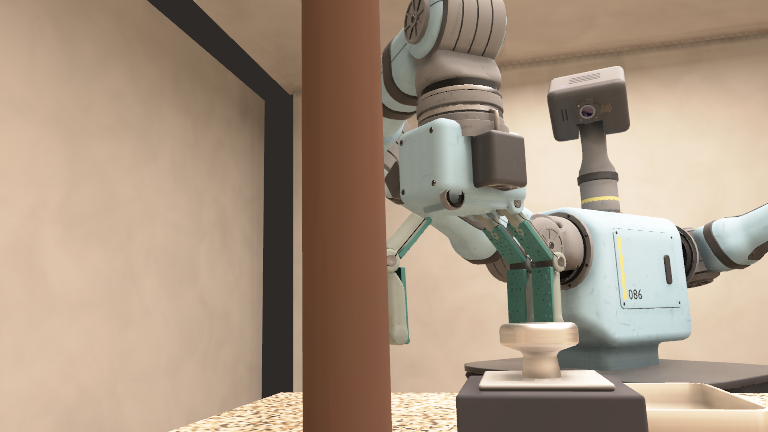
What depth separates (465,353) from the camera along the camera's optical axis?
356.0 centimetres

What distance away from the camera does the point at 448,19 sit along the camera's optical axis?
1.245 feet

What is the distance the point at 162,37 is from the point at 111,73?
1.740ft

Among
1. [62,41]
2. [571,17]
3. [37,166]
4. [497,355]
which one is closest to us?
[37,166]

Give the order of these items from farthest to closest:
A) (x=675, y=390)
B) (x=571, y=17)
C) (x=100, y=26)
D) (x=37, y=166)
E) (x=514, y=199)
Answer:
(x=571, y=17)
(x=100, y=26)
(x=37, y=166)
(x=675, y=390)
(x=514, y=199)

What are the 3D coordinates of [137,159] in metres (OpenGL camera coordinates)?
(-1.242, 0.285, -2.763)

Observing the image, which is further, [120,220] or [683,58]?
[683,58]

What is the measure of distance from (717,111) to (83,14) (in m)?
3.607

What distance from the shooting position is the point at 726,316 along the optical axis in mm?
3260

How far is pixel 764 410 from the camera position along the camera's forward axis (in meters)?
0.369

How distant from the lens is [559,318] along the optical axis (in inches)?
15.82

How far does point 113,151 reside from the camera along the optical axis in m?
2.596

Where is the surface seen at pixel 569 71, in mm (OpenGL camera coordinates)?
(1258, 980, -3718)

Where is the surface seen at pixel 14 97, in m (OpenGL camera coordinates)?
(-1.404, 0.450, -2.083)

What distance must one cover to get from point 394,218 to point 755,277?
223.5cm

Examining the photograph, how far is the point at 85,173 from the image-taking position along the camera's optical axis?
2.412 m

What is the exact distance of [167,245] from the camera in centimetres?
295.8

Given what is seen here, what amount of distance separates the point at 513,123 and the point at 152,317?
8.352ft

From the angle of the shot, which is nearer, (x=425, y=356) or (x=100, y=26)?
(x=100, y=26)

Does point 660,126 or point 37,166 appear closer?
point 37,166

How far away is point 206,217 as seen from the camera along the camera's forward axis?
11.033 ft

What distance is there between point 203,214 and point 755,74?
139.64 inches

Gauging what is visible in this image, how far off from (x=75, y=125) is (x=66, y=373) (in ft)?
3.424
